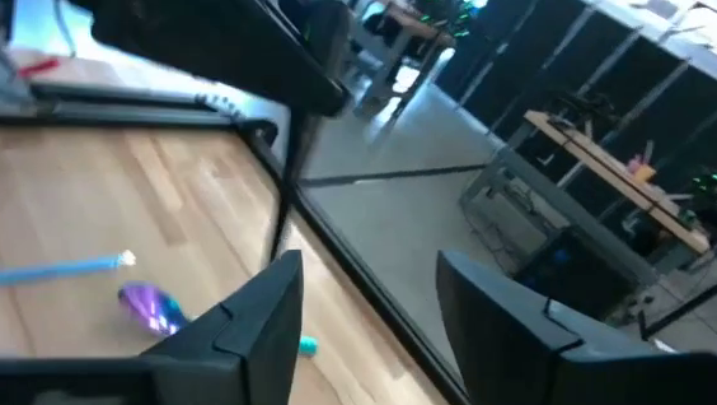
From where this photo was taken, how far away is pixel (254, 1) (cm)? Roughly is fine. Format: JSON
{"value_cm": 13}
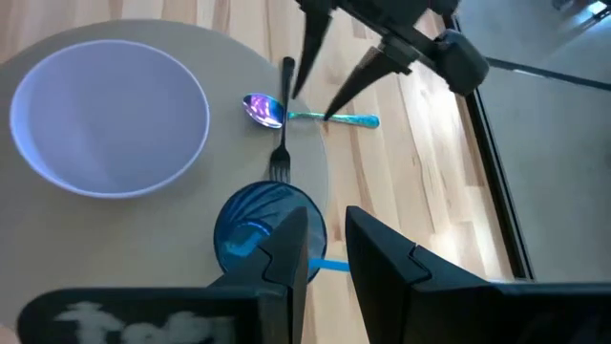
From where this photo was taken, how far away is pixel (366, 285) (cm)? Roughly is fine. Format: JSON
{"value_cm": 9}
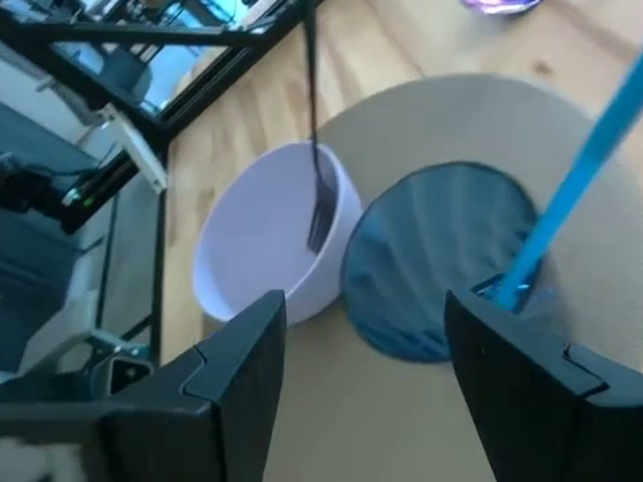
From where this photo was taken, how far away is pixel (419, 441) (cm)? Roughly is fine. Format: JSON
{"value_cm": 26}
